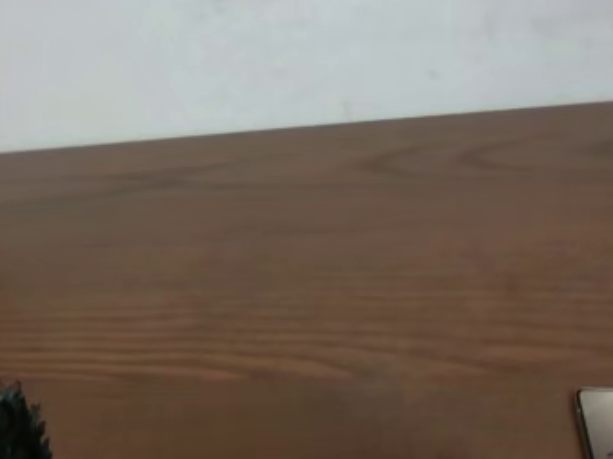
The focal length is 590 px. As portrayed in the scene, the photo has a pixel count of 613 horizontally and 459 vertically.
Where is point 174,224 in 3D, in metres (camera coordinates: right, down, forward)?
(-0.107, -0.004, 0.480)

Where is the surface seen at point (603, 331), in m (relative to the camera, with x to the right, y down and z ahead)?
(0.162, 0.056, 0.318)

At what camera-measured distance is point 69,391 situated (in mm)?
338

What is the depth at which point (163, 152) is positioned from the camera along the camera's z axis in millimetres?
604

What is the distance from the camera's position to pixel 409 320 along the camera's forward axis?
347mm

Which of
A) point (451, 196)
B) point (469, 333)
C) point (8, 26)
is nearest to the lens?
point (469, 333)

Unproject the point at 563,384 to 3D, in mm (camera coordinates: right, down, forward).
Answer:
(129, 78, 293)

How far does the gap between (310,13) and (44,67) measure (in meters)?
0.285

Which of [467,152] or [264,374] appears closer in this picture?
[264,374]

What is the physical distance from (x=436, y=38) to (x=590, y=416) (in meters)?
0.389

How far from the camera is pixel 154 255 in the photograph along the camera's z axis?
0.445 meters

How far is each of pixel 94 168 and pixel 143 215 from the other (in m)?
0.134

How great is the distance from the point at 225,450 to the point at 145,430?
4.7 cm

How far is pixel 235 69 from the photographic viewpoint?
59.1 centimetres

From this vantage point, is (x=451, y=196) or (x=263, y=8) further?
(x=263, y=8)

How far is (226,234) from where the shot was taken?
0.458m

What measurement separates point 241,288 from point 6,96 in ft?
1.348

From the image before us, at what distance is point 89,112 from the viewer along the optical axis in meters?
0.634

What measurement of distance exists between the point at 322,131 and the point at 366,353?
1.039ft

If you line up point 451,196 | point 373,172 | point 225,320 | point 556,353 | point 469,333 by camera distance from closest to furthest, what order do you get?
point 556,353, point 469,333, point 225,320, point 451,196, point 373,172

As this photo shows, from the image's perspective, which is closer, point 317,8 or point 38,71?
point 317,8

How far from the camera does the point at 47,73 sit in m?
0.615

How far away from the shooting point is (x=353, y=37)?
1.840 feet
